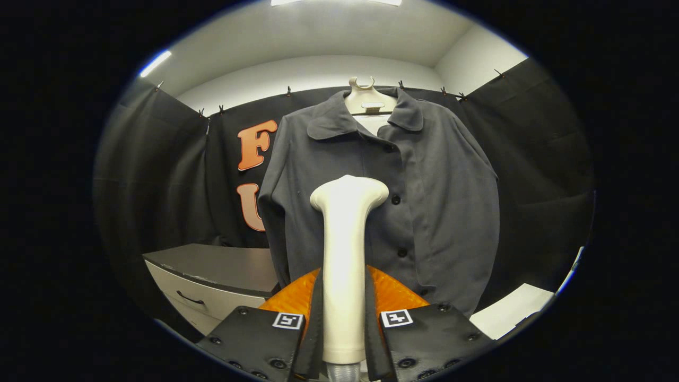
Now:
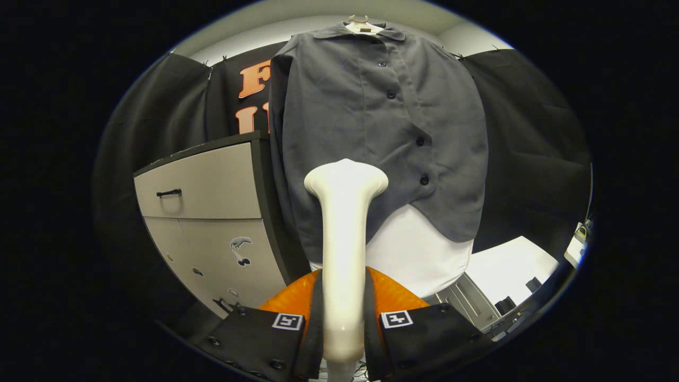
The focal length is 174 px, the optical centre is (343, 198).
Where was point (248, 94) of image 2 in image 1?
[248, 167]
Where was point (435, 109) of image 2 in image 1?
[449, 250]
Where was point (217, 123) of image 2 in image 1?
[219, 191]
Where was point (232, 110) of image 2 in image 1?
[233, 182]
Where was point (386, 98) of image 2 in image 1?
[399, 254]
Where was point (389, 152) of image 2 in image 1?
hidden
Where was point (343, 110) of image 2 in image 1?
hidden
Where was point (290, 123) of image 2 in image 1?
hidden
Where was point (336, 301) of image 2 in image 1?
on the gripper
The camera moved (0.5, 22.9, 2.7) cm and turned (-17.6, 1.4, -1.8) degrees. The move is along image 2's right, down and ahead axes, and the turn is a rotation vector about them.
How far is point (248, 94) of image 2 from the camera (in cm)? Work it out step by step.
Match in image 1: (248, 167)
Lens distortion: too large to triangulate
Depth by eye: about 77.2 cm
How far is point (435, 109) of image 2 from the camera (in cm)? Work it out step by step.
Match in image 1: (449, 250)
Lens distortion: too large to triangulate
Depth by eye: about 26.0 cm
